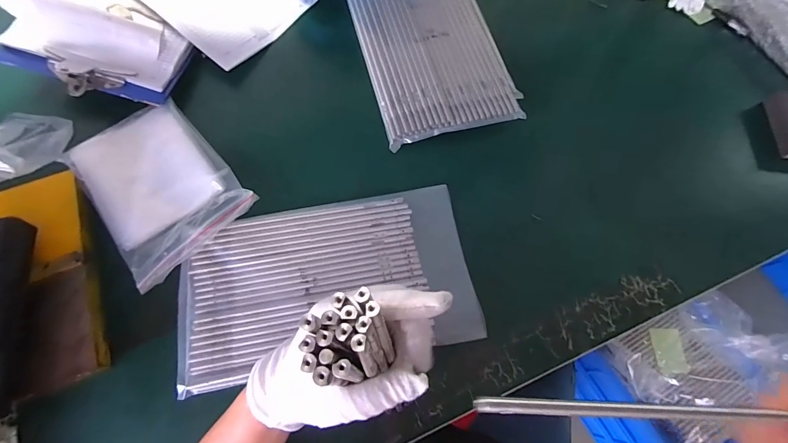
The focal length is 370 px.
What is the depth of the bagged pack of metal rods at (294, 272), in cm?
43.2
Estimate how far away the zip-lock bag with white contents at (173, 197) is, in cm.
46.2
